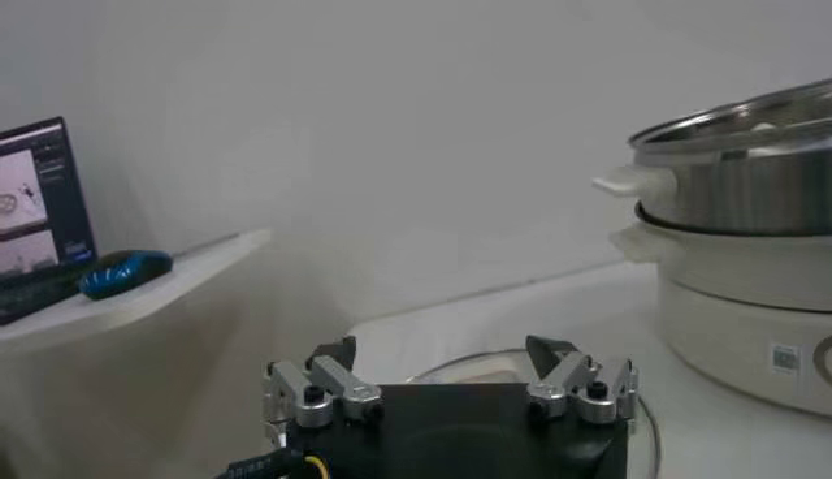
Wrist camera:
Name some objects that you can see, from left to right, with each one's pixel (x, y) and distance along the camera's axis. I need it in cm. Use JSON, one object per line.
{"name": "black laptop", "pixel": [47, 242], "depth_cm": 65.5}
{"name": "blue computer mouse", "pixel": [120, 272], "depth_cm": 41.2}
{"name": "white electric pot", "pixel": [784, 357], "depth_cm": 31.4}
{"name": "white electric pot", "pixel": [787, 272], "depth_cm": 29.3}

